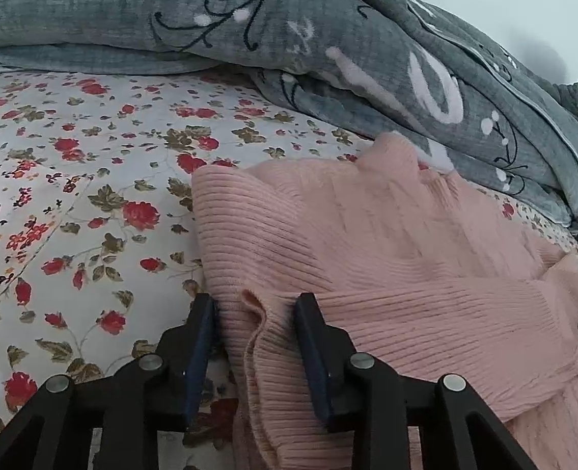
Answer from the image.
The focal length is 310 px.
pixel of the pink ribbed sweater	(384, 246)
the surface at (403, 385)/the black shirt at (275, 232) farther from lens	No black shirt visible
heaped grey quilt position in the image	(207, 0)
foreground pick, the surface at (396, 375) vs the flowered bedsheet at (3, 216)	The surface at (396, 375)
